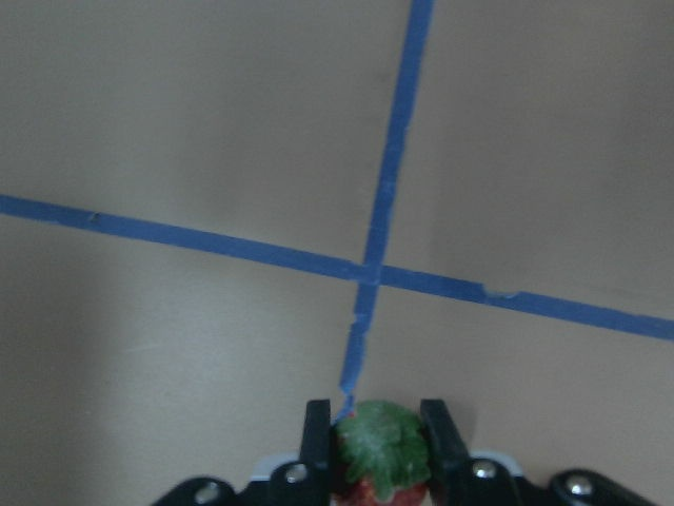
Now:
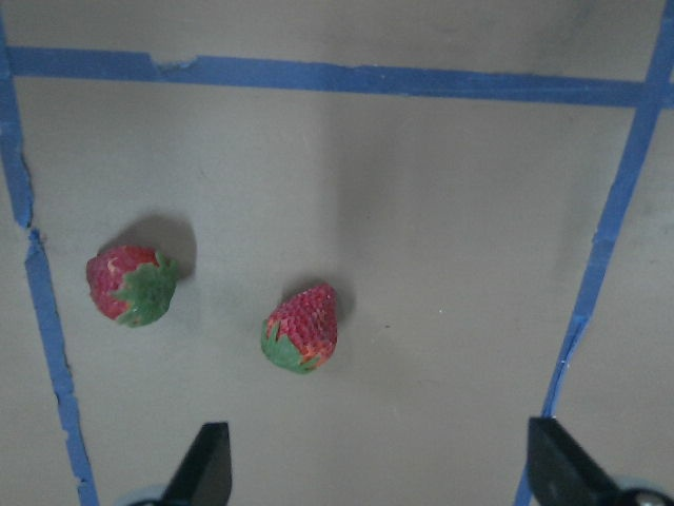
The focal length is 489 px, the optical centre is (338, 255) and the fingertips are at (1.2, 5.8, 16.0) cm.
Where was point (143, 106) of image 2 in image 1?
[467, 319]
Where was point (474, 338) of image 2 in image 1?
out of view
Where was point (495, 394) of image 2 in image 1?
out of view
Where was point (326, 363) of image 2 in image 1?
out of view
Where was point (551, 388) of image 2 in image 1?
out of view
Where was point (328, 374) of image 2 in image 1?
out of view
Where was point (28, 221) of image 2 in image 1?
[350, 388]
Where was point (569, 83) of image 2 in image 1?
out of view
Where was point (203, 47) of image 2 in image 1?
[525, 286]
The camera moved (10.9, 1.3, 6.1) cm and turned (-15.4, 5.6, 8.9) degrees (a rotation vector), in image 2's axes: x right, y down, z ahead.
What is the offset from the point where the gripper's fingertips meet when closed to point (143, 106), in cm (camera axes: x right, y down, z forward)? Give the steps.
Match in image 1: (467, 319)
Lens distortion: small
With the camera's turn undone = (467, 319) rotated by (15.4, -5.6, -8.9) degrees = (416, 170)
Shift in x = 416 - 143 = 273 px
Pixels from centre = 416 - 338 = 78 px
Depth = (focal length * move right - pixels from centre * move ahead) / shift = (489 * 10.9 - 78 * 6.1) / 273 = (5330.1 - 475.8) / 273 = 4854.3 / 273 = 17.8 cm
Right of the camera = (x - centre x) * depth / focal length = (143 - 338) * 17.8 / 489 = -7.1 cm
Down from the camera = (y - centre y) * depth / focal length = (106 - 255) * 17.8 / 489 = -5.4 cm
Offset = (right, down, depth) - fingertips = (-7.1, -5.4, 17.8) - (1.2, 5.8, 16.0) = (-8.3, -11.2, 1.8) cm
Between the fingers? no
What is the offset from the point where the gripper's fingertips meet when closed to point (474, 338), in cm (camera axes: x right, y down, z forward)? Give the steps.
Match in image 1: out of view, so can't triangulate
Depth ≈ 23.1 cm
Right of the camera = (x - centre x) * depth / focal length = (474 - 338) * 23.1 / 489 = 6.4 cm
Down from the camera = (y - centre y) * depth / focal length = (338 - 255) * 23.1 / 489 = 3.9 cm
Offset = (right, down, depth) - fingertips = (6.4, 3.9, 23.1) - (1.2, 5.8, 16.0) = (5.2, -1.9, 7.1) cm
Between the fingers? no
